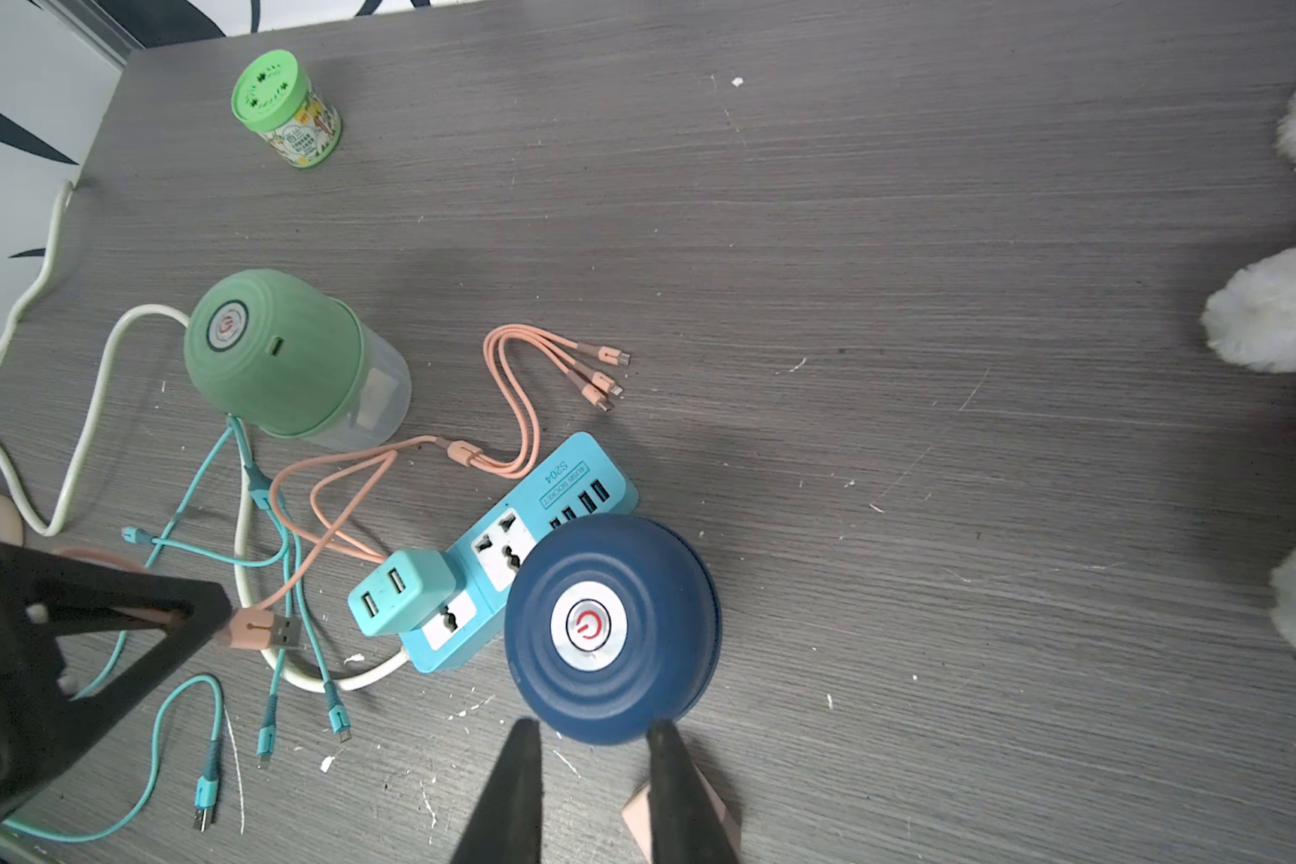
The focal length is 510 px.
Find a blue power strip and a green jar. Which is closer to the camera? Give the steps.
Blue power strip: pixel (576, 484), depth ≈ 28.9 cm
Green jar: pixel (280, 108), depth ≈ 40.8 cm
Comparison: 28.9 < 40.8
Answer: blue power strip
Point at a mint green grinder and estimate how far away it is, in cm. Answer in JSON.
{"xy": [290, 365], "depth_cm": 27.4}
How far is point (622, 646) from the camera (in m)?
0.179
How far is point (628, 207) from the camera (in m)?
0.363
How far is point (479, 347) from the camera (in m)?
0.369
